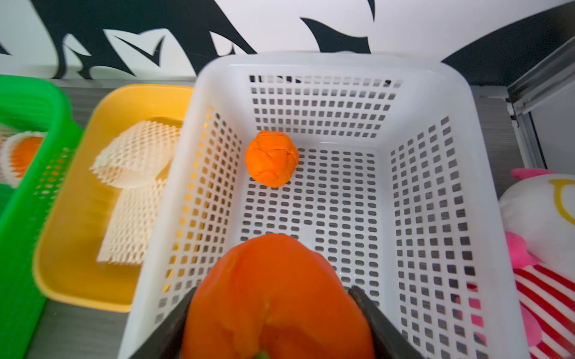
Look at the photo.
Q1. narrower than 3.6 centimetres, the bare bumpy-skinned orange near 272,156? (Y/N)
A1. N

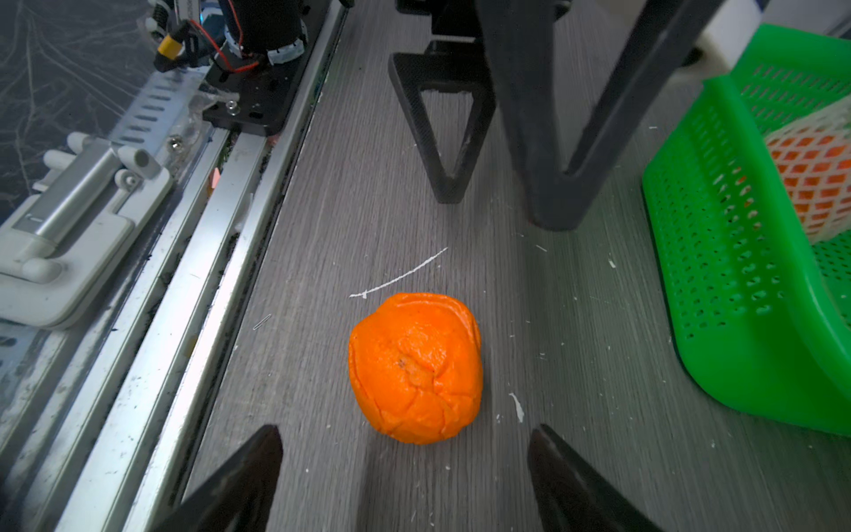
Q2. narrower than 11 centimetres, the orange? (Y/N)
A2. Y

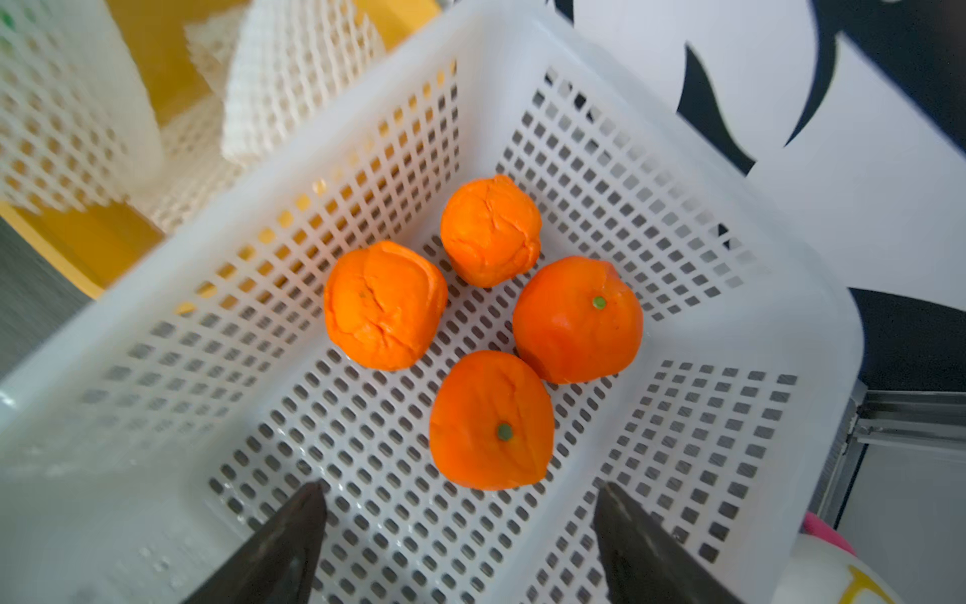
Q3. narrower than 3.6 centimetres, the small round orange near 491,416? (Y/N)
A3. N

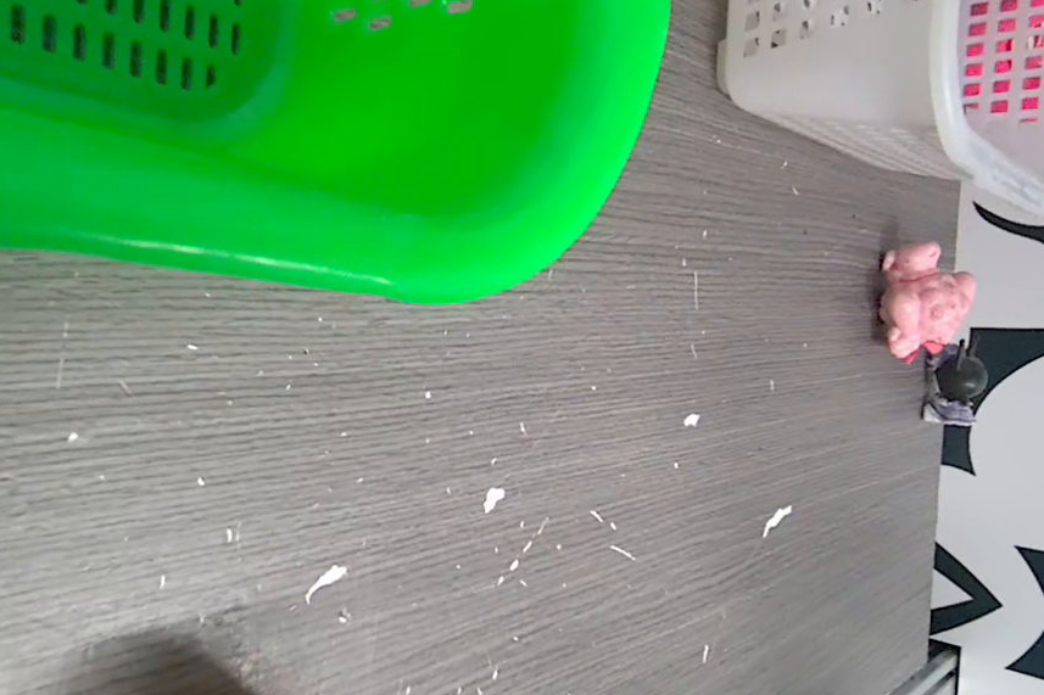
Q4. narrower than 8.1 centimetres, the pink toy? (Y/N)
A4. Y

